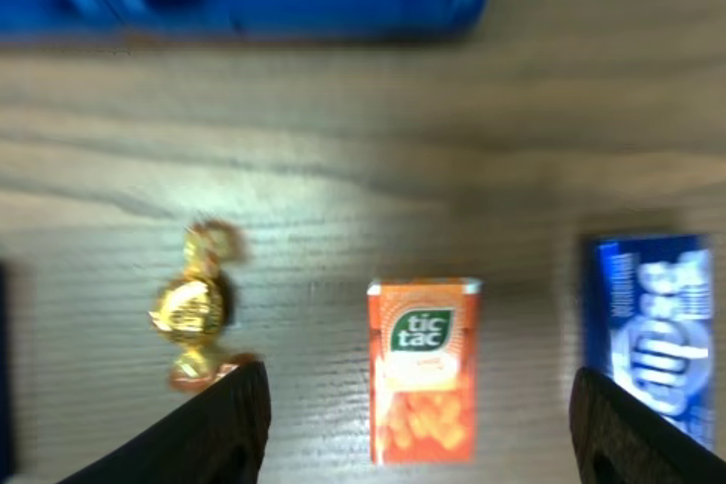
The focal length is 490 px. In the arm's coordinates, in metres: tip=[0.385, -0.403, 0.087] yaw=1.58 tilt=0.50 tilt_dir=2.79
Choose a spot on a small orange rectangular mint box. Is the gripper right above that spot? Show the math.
Small orange rectangular mint box: pixel (421, 369)
Where the gripper would land: (385, 319)
Error right in the picture ≈ 0.012 m
Error up in the picture ≈ -0.017 m
Picture right, in the arm's axes = (cos(yaw), sin(yaw)) = (cos(1.58), sin(1.58)) = (-0.009, 1.000)
Picture up, in the arm's axes = (-sin(yaw), cos(yaw)) = (-1.000, -0.009)
Move = error right × picture right + error up × picture up = 0.012 × (-0.009, 1.000) + (-0.017) × (-1.000, -0.009) = (0.017, 0.012) m
Goal = tip + move = (0.385, -0.403) + (0.017, 0.012) = (0.402, -0.391) m
Length of the move = √(0.017² + 0.012²) = 0.021 m
Lined up (within 0.02 m)? 0.021 ≥ 0.02, so no
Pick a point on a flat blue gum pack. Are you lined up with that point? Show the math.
Flat blue gum pack: pixel (653, 331)
Where the gripper would land: (385, 319)
Error right in the picture ≈ 0.092 m
Error up in the picture ≈ -0.003 m
Picture right, in the arm's axes = (cos(yaw), sin(yaw)) = (cos(1.58), sin(1.58)) = (-0.009, 1.000)
Picture up, in the arm's axes = (-sin(yaw), cos(yaw)) = (-1.000, -0.009)
Move = error right × picture right + error up × picture up = 0.092 × (-0.009, 1.000) + (-0.003) × (-1.000, -0.009) = (0.002, 0.092) m
Goal = tip + move = (0.385, -0.403) + (0.002, 0.092) = (0.387, -0.311) m
Length of the move = √(0.002² + 0.092²) = 0.092 m
Lined up (within 0.02 m)? 0.092 ≥ 0.02, so no
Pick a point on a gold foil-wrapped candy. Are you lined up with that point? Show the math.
Gold foil-wrapped candy: pixel (190, 306)
Where the gripper would land: (385, 319)
Error right in the picture ≈ -0.069 m
Error up in the picture ≈ 0.004 m
Picture right, in the arm's axes = (cos(yaw), sin(yaw)) = (cos(1.58), sin(1.58)) = (-0.009, 1.000)
Picture up, in the arm's axes = (-sin(yaw), cos(yaw)) = (-1.000, -0.009)
Move = error right × picture right + error up × picture up = -0.069 × (-0.009, 1.000) + 0.004 × (-1.000, -0.009) = (-0.003, -0.069) m
Goal = tip + move = (0.385, -0.403) + (-0.003, -0.069) = (0.382, -0.472) m
Length of the move = √((-0.003)² + (-0.069)²) = 0.069 m
Lined up (within 0.02 m)? 0.069 ≥ 0.02, so no
